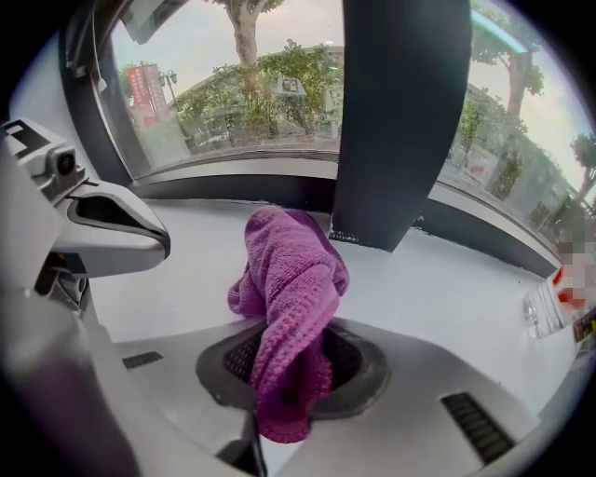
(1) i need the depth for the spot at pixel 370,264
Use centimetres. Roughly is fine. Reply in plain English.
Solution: About 13 centimetres.
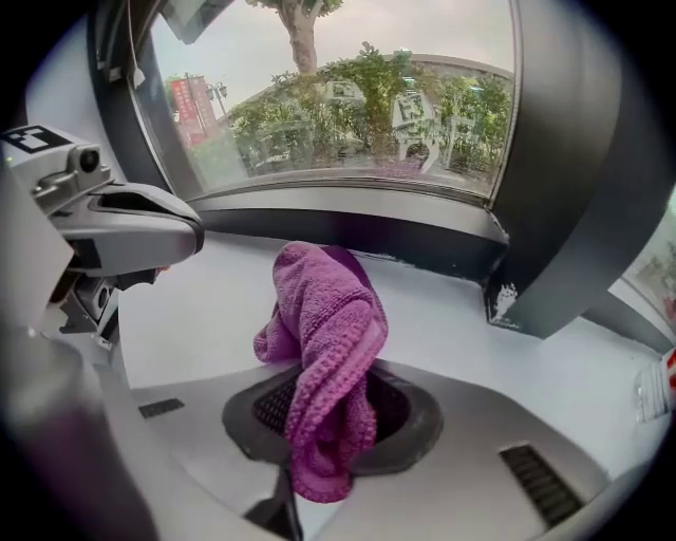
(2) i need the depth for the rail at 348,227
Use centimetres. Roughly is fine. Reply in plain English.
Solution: About 15 centimetres.
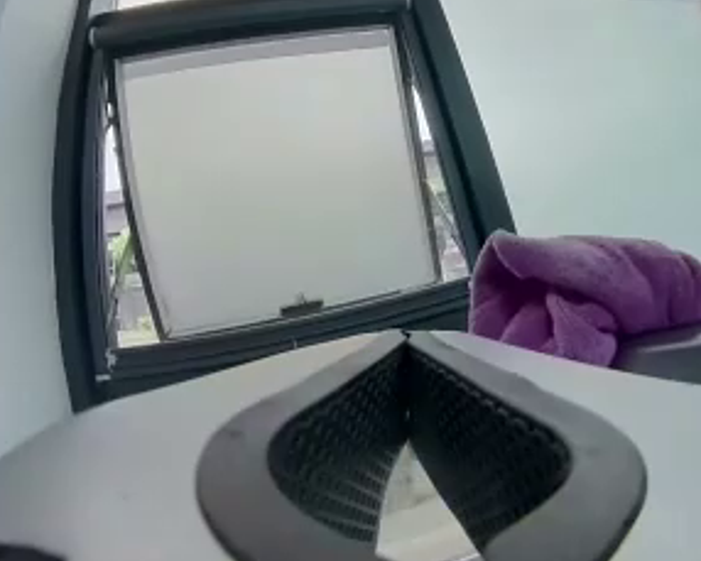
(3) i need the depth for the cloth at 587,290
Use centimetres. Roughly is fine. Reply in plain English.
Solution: About 13 centimetres.
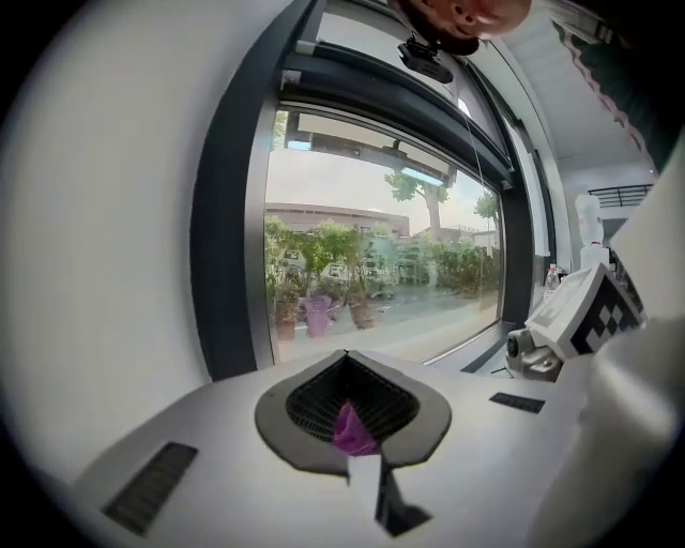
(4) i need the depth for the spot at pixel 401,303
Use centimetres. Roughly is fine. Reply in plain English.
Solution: About 35 centimetres.
